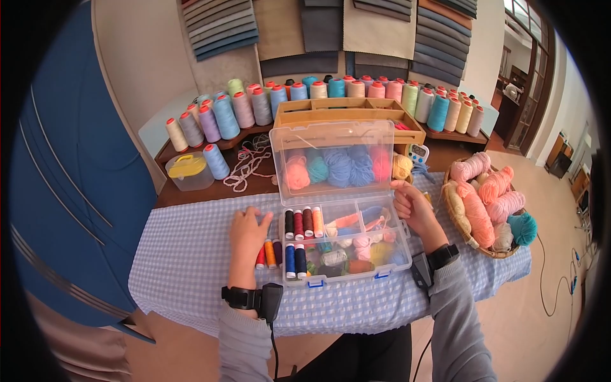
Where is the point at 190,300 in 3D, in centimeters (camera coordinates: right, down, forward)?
(-24.7, 21.9, 32.1)

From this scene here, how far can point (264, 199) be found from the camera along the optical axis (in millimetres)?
472

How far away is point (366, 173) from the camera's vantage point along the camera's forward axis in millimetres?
431

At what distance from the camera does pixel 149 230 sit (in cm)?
43.9

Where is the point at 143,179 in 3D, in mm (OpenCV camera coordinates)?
(-1039, -116, 925)

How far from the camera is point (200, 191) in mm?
511

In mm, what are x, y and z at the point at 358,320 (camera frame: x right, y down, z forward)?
(91, 217, 287)

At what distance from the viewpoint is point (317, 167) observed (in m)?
0.433

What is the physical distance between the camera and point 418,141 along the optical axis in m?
0.359

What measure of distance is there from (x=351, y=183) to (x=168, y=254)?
49.4cm

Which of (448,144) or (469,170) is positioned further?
(448,144)

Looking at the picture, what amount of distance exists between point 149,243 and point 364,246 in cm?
55.8

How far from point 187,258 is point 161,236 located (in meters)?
0.129

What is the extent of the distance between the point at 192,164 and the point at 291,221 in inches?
13.17

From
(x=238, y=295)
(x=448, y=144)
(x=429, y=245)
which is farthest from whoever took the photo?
(x=448, y=144)

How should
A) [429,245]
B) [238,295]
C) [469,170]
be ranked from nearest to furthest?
1. [238,295]
2. [429,245]
3. [469,170]

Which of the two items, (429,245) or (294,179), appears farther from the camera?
(294,179)

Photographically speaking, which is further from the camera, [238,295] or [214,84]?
[214,84]

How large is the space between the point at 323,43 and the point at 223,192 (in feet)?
1.642

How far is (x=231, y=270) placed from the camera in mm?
294

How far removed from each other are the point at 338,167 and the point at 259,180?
0.722 ft

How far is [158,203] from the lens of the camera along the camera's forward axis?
0.513 meters

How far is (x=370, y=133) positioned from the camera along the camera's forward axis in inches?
13.76
